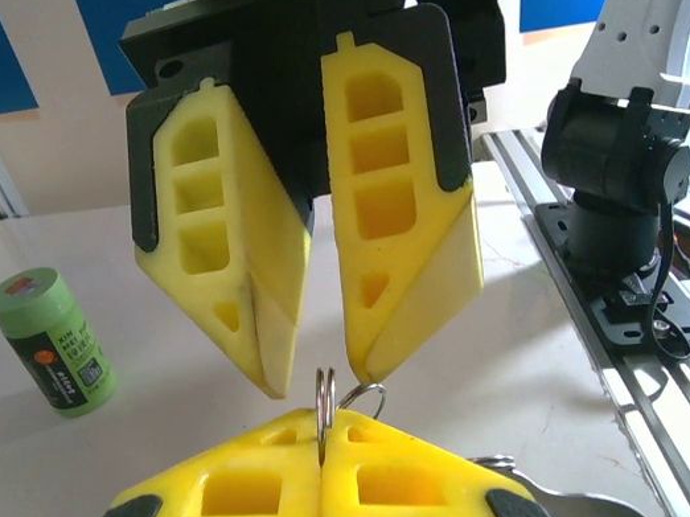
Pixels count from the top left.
Q: Sliding the camera sideways to centre the green cylinder seen at [33, 308], which way should it move, right or left?
A: right
B: left
A: B
Q: Starting from the centre of the picture, which direction leads away from the green cylinder seen at [33, 308], left or right?
A: left
B: right
A: B
